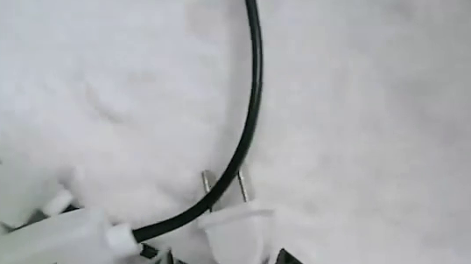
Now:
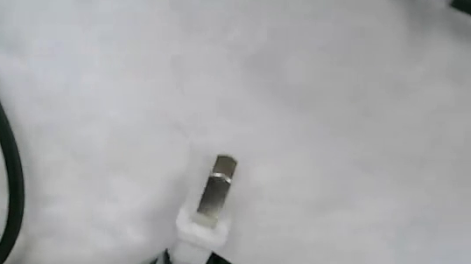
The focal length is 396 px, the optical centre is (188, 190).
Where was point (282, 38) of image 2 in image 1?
[429, 72]
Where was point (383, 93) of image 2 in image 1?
out of view
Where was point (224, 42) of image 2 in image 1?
[378, 64]
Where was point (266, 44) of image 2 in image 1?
[414, 74]
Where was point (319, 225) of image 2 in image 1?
[417, 258]
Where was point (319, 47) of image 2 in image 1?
[459, 88]
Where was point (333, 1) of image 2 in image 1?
out of view
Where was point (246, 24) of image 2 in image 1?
[401, 54]
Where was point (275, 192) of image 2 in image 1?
[384, 214]
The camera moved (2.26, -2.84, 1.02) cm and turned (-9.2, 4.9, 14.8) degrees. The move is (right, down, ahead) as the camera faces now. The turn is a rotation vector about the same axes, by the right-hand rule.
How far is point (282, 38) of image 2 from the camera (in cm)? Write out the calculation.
Match in image 1: (429, 72)
Lens distortion: small
With the camera's turn undone = (429, 72) rotated by (9.2, -4.9, -14.8) degrees = (354, -50)
Disparity in y = -50 − 38 = -88 px
Pixels from centre = -50 − 190 = -240 px
Depth = (focal length × move down − pixels from centre × move ahead) ÷ disparity = (396 × (-2.84) − (-240) × 1.02) ÷ (-88) = (-1124.64 − (-244.8)) ÷ (-88) = -879.84 ÷ (-88) = 10.0 cm
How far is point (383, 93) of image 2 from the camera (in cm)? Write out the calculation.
Match in image 1: out of view, so can't triangulate
Depth ≈ 10.9 cm
